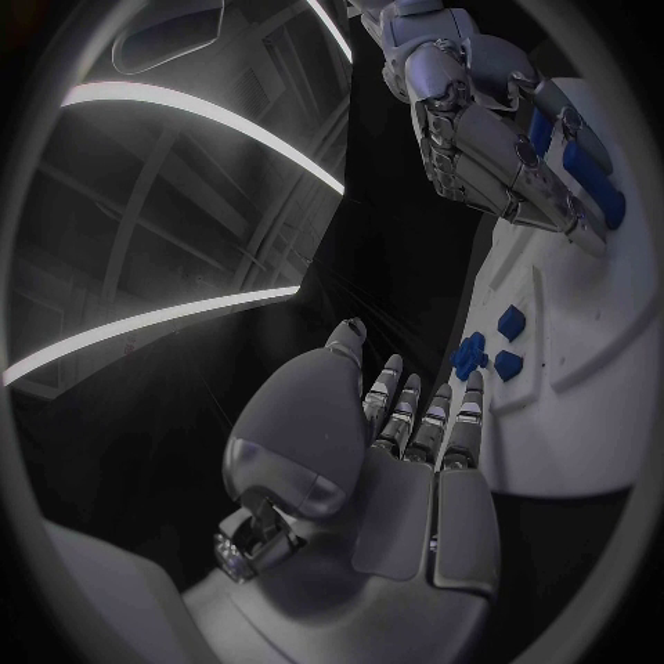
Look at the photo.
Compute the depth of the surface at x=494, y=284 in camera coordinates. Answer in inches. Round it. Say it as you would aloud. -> eight inches
